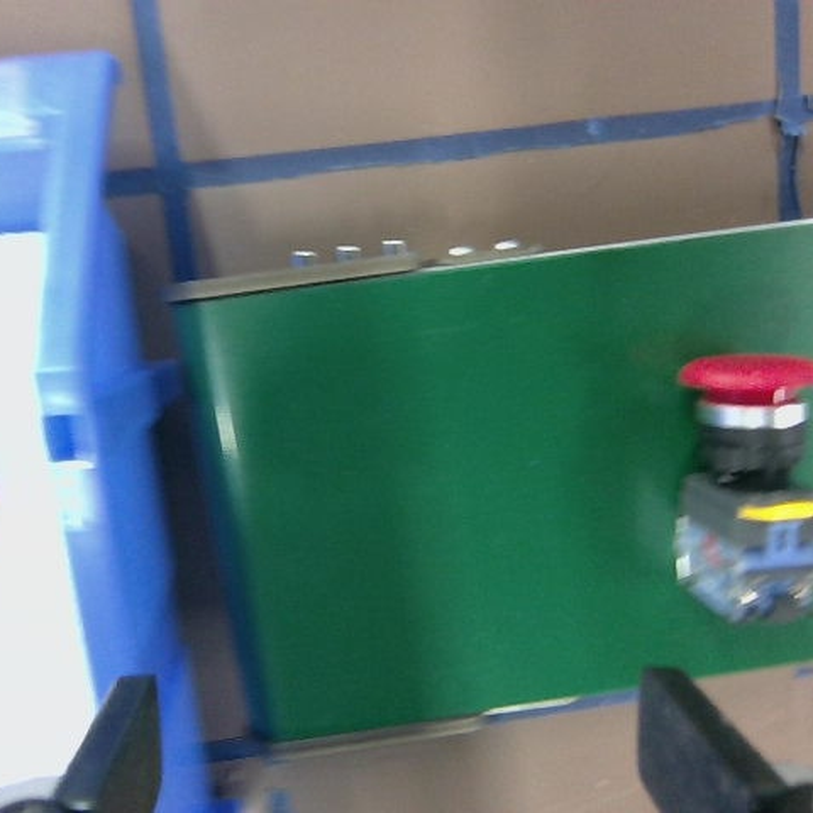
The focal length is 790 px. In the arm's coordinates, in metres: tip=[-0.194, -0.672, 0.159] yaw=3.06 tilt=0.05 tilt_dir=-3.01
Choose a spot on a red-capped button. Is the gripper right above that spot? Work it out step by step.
Red-capped button: pixel (761, 380)
Spot straight below the gripper: (356, 557)
Offset right in the image ≈ 0.122 m
Offset up in the image ≈ 0.055 m
Image right, in the arm's axes = (cos(yaw), sin(yaw)) = (cos(3.06), sin(3.06)) = (-0.997, 0.082)
Image up, in the arm's axes = (-sin(yaw), cos(yaw)) = (-0.082, -0.997)
Move = offset right × image right + offset up × image up = 0.122 × (-0.997, 0.082) + 0.055 × (-0.082, -0.997) = (-0.126, -0.045) m
New position = tip + move = (-0.194, -0.672) + (-0.126, -0.045) = (-0.320, -0.717) m
Distance to move = √((-0.126)² + (-0.045)²) = 0.134 m
Lined up (within 0.02 m)? 0.134 ≥ 0.02, so no
